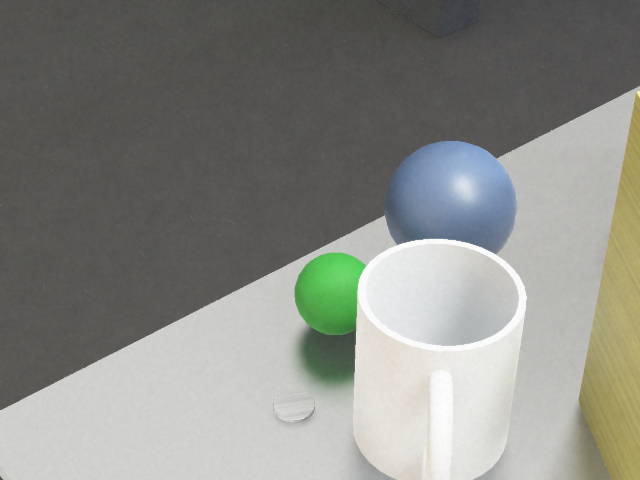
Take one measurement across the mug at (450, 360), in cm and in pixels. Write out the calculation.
Physical size ≈ 6.8 cm
Opposite edges: (355, 357), (517, 363)
Size in the image = √((517 - 355)² + (363 - 357)²) = 162 px
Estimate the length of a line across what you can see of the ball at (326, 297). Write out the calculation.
Physical size ≈ 3.8 cm
Opposite edges: (321, 332), (335, 252)
Size in the image = √((335 - 321)² + (332 - 252)²) = 81 px
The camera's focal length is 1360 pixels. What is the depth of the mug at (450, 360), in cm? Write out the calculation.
Distance from the camera = focal length × physical size / size in the image = 1360 × 6.8 / 162 = 57.1 cm
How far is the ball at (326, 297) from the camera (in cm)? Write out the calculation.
Distance from the camera = focal length × physical size / size in the image = 1360 × 3.8 / 81 = 63.8 cm
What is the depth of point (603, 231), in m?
0.724
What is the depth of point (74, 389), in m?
0.630
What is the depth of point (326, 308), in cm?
63.5
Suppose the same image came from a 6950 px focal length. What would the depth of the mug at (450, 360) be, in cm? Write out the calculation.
Distance from the camera = focal length × physical size / size in the image = 6950 × 6.8 / 162 = 291.7 cm
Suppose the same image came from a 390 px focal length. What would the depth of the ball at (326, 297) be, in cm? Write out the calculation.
Distance from the camera = focal length × physical size / size in the image = 390 × 3.8 / 81 = 18.3 cm
